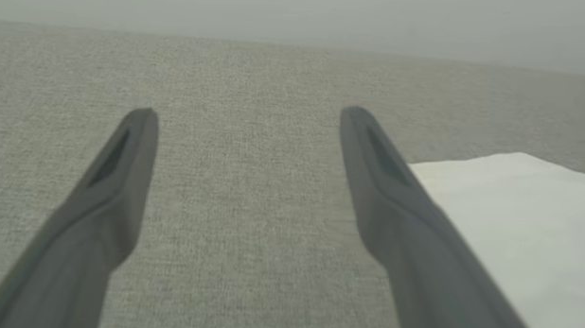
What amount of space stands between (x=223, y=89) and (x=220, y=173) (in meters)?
0.08

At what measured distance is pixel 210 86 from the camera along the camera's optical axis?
0.29m

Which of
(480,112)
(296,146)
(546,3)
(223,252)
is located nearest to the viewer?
(223,252)

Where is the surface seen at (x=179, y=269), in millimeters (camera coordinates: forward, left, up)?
(189, 45, -41)

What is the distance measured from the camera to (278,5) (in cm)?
52.9

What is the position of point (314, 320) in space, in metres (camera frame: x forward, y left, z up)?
(0.183, -0.008, -0.057)

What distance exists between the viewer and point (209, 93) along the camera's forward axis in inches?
11.30

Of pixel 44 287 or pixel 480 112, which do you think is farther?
pixel 480 112

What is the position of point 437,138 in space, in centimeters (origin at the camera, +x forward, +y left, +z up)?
(28.2, -8.6, 1.6)

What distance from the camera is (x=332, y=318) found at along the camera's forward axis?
7.30 inches

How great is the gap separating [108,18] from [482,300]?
1.804ft

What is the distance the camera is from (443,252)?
73 millimetres

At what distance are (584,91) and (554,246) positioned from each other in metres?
0.21

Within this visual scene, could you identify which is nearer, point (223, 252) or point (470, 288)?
point (470, 288)

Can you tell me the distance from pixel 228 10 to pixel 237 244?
15.55 inches

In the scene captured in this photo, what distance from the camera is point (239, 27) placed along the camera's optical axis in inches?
21.46

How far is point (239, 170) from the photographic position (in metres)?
0.23

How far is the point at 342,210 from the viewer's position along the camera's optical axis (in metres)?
0.23

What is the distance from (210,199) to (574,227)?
17.5 cm

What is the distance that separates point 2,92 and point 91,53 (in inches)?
2.78

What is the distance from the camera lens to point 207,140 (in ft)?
0.82

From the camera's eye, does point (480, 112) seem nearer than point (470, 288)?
No

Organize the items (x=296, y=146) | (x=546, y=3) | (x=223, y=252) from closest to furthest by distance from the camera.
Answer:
(x=223, y=252), (x=296, y=146), (x=546, y=3)
